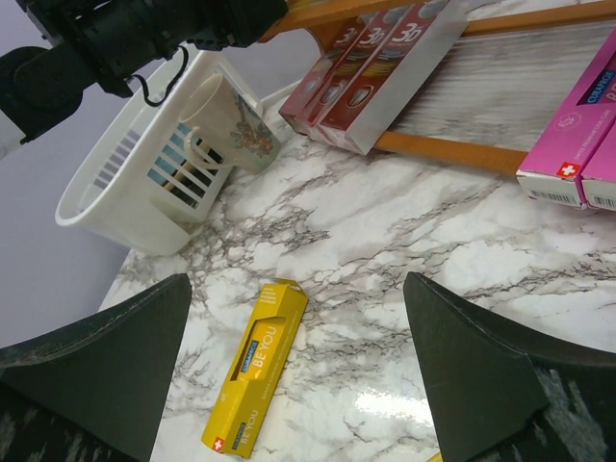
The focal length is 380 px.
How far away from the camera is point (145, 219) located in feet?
1.850

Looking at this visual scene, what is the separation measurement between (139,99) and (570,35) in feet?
2.511

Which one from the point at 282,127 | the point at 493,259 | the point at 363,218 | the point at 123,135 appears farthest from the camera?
the point at 123,135

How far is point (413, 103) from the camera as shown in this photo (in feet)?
1.489

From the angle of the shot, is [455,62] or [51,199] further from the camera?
[51,199]

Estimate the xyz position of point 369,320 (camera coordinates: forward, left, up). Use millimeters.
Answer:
(335, -52, -78)

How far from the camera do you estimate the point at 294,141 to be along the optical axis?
595mm

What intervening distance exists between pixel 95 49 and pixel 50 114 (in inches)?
2.61

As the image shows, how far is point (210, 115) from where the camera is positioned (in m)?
0.521

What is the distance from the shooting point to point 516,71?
0.376m

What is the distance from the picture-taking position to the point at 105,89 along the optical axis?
1.124 feet

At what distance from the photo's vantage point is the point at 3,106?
0.289 m

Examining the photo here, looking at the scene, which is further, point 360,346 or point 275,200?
point 275,200

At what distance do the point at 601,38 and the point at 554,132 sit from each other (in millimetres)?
162

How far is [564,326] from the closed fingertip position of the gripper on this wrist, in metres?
0.197

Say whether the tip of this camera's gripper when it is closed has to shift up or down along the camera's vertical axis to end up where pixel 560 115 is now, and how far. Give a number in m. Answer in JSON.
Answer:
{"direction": "up", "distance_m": 0.100}

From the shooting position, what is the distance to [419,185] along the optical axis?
38.3cm

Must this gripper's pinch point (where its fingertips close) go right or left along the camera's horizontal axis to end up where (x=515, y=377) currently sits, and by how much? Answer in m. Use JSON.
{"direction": "right", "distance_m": 0.044}

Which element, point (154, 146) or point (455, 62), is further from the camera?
point (154, 146)

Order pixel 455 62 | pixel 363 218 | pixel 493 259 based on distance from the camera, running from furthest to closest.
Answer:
pixel 455 62, pixel 363 218, pixel 493 259

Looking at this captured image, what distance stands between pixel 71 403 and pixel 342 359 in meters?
0.278

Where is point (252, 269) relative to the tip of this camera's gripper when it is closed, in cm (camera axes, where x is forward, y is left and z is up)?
(33.8, 6.8, -2.7)

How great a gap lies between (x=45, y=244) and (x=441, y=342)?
819 mm

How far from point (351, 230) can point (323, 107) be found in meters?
0.159

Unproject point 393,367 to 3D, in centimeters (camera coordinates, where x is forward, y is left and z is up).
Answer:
(29.9, -6.6, -10.7)

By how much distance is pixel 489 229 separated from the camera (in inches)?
12.15

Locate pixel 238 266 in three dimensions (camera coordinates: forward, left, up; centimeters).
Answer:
(51.1, 9.8, -4.5)
